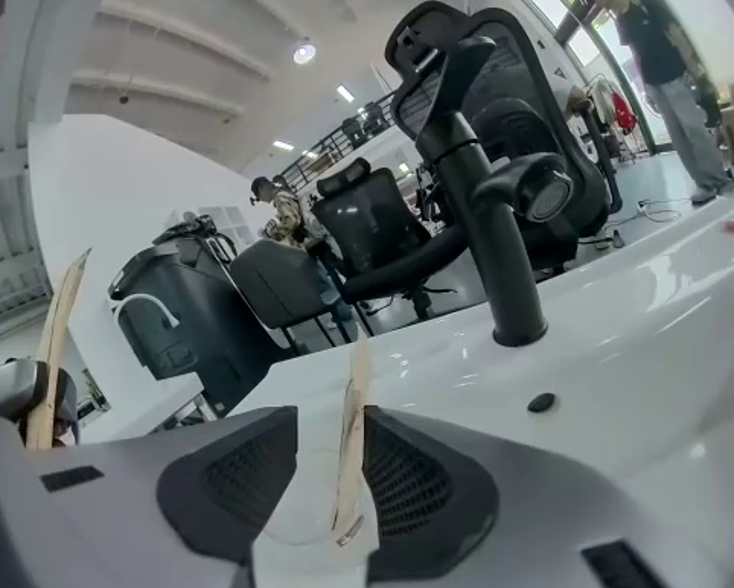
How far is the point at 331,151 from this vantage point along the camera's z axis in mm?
5105

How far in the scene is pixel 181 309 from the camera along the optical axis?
79.1 cm

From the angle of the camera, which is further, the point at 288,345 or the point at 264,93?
the point at 264,93

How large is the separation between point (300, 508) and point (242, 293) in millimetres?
1094

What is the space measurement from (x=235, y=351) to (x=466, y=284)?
1.132 meters

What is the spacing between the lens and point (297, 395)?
0.807ft

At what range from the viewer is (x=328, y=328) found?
1.542 metres

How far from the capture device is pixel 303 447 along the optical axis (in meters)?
0.166

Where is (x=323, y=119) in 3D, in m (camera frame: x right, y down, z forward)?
(-0.977, -4.566, 5.096)

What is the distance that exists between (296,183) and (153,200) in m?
4.306

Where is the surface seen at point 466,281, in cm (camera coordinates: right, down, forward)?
(48.9, -6.3, 111.2)

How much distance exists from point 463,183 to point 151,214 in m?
2.701

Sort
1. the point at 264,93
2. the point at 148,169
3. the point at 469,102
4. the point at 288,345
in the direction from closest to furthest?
the point at 469,102, the point at 288,345, the point at 148,169, the point at 264,93

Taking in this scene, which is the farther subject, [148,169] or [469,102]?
[148,169]

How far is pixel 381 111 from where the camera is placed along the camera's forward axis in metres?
4.655

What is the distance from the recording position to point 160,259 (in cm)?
75.3

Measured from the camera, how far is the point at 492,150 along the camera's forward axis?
0.587 meters

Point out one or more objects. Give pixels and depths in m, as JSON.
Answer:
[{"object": "black faucet", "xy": [491, 238], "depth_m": 0.150}]
